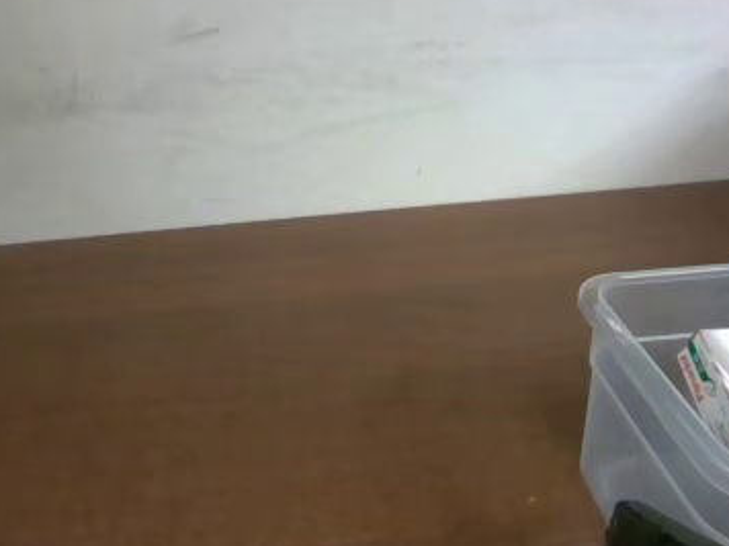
| front-most of pixel (238, 397), pixel (641, 123) | Pixel (238, 397). |
| farthest of pixel (13, 9) and pixel (244, 542) | Pixel (13, 9). |
| pixel (508, 150) distance to camera | 63cm. |
| relative depth pixel (410, 150) wrt pixel (148, 23) | 8cm. |
| pixel (13, 9) / pixel (641, 123) distance | 55cm. |
